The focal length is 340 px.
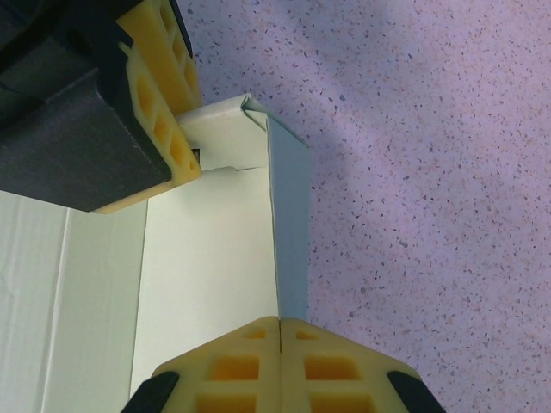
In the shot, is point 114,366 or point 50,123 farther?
point 114,366

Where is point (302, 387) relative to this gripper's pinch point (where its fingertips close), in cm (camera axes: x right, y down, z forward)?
(0.3, -0.3, -3.4)

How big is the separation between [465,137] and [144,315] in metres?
0.26

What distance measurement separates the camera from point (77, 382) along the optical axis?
0.540 ft

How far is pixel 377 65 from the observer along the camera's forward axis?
240 mm

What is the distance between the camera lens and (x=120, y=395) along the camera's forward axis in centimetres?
17.0

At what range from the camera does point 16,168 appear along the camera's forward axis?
0.300ft

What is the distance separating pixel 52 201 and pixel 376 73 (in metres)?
0.22

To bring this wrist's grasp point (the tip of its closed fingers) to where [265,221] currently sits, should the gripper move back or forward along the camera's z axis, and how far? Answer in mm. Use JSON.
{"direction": "forward", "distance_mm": 52}

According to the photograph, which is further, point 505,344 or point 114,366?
point 505,344

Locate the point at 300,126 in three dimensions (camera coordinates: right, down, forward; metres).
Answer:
(0.016, -0.054, 0.218)

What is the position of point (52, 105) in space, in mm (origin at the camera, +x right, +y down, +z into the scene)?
(-53, -25, 79)

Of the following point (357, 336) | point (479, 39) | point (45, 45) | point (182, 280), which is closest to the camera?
point (45, 45)

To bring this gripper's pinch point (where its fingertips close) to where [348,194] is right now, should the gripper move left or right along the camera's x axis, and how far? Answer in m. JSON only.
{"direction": "right", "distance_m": 0.046}

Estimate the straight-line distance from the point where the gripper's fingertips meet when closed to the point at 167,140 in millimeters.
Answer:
68

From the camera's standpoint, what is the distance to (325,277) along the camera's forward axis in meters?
0.21

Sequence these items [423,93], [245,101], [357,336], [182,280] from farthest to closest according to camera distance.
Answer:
[423,93] > [357,336] > [182,280] > [245,101]

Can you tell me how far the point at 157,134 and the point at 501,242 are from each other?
26.8cm

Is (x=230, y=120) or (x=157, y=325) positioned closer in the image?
(x=230, y=120)

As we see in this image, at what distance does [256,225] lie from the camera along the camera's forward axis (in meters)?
0.15

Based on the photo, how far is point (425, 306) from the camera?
0.767 ft

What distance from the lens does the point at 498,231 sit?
25.9 centimetres

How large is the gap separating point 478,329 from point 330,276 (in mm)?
126

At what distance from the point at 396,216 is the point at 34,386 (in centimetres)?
22.7

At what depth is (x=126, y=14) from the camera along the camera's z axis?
103 millimetres

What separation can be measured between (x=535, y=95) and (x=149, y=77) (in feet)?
1.07

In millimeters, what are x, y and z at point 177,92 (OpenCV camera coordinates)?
(-38, -45, 127)
